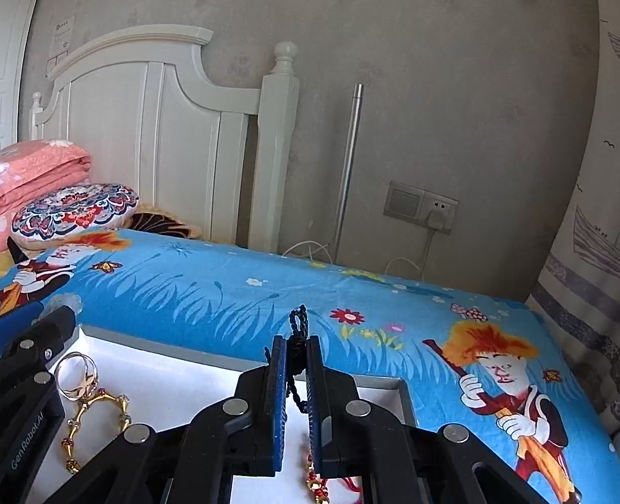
What is the depth value of the surface at [388, 361] in inches? No need to be exact. Tell me briefly.
Answer:
Maybe 12 inches.
Need the farther of the surface at [215, 369] and the surface at [418, 120] from the camera. Answer in a sentence.
Answer:
My answer is the surface at [418, 120].
How far is the surface at [246, 31] from where the picture was taken in inches? No need to be exact. Tell me briefly.
Answer:
Depth: 28 inches.
In this picture, how far from the camera is the surface at [288, 500] in inches? No need to be exact. Answer in a sentence.
Answer:
That's 6 inches.
depth of the surface at [186, 417]
In inches, please. No need to be exact. Tell me briefly.
Answer:
About 8 inches.
